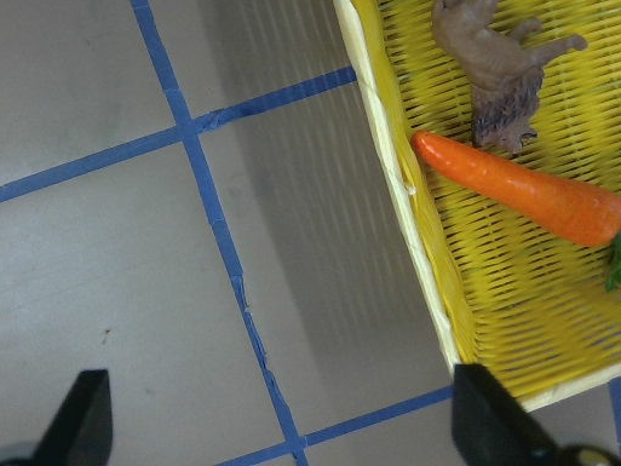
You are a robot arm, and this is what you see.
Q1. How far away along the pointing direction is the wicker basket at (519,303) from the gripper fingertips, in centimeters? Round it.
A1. 20 cm from the fingertips.

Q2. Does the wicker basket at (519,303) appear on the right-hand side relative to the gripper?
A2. yes

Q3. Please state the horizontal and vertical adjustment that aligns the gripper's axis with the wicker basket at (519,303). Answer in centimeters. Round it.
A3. Move 17 cm right and 5 cm down.

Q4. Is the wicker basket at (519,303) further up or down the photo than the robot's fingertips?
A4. The wicker basket at (519,303) is further up in the photo.

